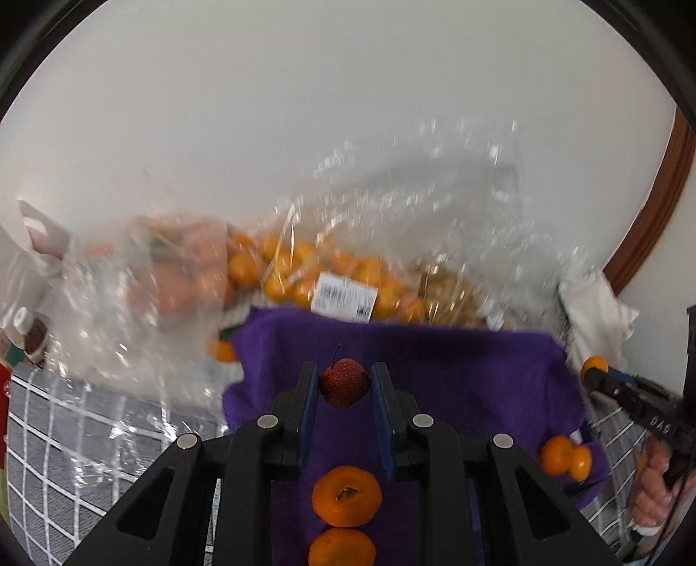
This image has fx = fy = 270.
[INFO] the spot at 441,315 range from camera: 27.4 cm
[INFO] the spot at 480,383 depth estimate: 23.5 cm
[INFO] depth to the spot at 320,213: 25.5 cm
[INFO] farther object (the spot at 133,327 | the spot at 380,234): the spot at 380,234
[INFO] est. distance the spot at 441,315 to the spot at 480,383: 8.4 cm
